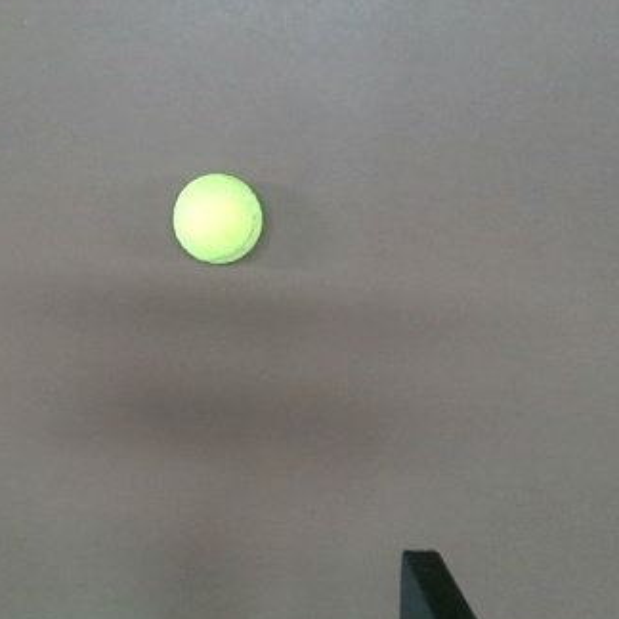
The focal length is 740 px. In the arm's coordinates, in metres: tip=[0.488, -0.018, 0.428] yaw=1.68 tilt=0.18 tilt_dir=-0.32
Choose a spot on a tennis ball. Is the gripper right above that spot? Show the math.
Tennis ball: at (220, 220)
Going straight down, the gripper lands at: (257, 233)
Gap right in the picture ≈ -0.026 m
Gap up in the picture ≈ 0.012 m
Picture right, in the arm's axes = (cos(yaw), sin(yaw)) = (cos(1.68), sin(1.68)) = (-0.109, 0.994)
Picture up, in the arm's axes = (-sin(yaw), cos(yaw)) = (-0.994, -0.109)
Move = gap right * picture right + gap up * picture up = -0.026 * (-0.109, 0.994) + 0.012 * (-0.994, -0.109) = (-0.009, -0.027) m
Target = tip + move = (0.488, -0.018) + (-0.009, -0.027) = (0.479, -0.045) m
Length of the move = sqrt((-0.009)^2 + (-0.027)^2) = 0.028 m
Lined up (within 0.02 m)? 0.028 >= 0.02, so no
